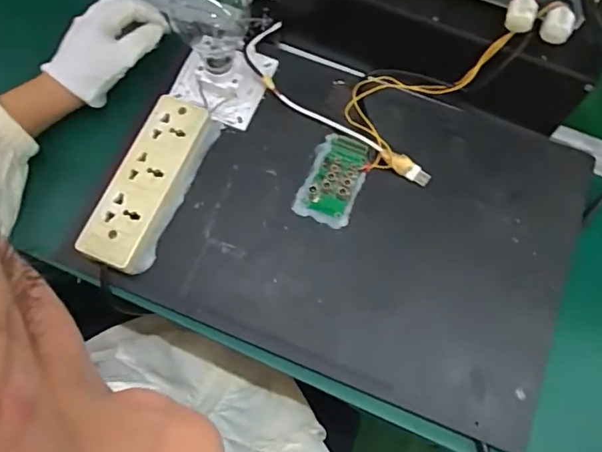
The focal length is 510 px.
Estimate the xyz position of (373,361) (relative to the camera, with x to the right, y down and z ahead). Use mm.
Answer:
(64, 119, 447)

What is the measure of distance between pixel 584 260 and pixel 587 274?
1.5cm

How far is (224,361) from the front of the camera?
1.933ft

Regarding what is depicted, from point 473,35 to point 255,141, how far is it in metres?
0.223

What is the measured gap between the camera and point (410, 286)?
18.28 inches

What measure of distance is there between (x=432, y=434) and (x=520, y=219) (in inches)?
8.35

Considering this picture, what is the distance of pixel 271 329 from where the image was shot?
1.480 feet

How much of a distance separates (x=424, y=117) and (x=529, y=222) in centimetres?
14.4

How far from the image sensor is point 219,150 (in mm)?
508

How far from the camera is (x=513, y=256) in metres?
0.472

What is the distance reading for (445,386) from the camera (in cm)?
43.7

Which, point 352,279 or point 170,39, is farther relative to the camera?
point 170,39

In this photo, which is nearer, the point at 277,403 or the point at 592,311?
the point at 592,311

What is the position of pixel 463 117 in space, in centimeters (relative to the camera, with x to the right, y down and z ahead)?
(16.4, -10.9, 51.1)

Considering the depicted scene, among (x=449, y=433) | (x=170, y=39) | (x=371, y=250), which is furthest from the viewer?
(x=170, y=39)

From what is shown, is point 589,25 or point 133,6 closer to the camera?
point 589,25

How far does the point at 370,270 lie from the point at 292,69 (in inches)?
9.02

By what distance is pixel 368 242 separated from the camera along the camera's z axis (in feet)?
1.560

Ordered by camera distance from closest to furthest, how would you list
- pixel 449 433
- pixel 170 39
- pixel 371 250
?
pixel 449 433, pixel 371 250, pixel 170 39

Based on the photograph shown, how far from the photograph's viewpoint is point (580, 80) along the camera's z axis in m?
0.440

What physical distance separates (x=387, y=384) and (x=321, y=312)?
0.084 metres

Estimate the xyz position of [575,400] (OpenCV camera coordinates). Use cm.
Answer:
(25.7, 16.4, 47.7)

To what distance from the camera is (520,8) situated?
0.403 metres
